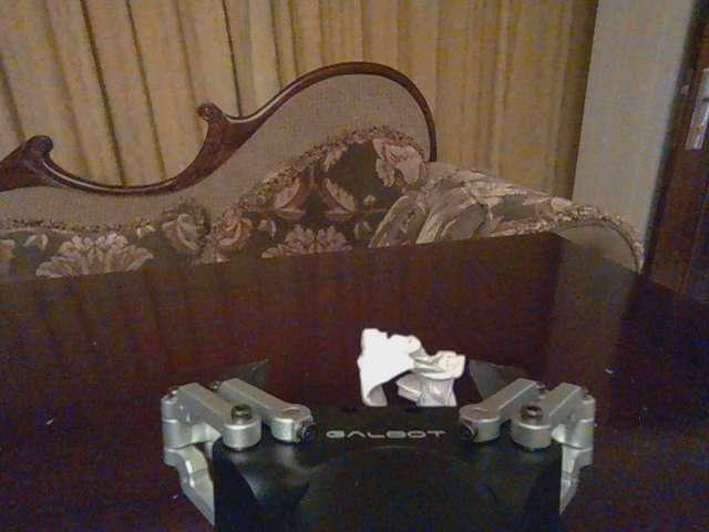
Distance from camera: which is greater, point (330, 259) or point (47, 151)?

It's point (47, 151).

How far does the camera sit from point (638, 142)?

1.57 m from the camera.

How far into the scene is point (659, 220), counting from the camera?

Maybe 1.50 m.

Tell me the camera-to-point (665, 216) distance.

Roughly 1.48 m.

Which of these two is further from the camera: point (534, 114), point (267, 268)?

My answer is point (534, 114).

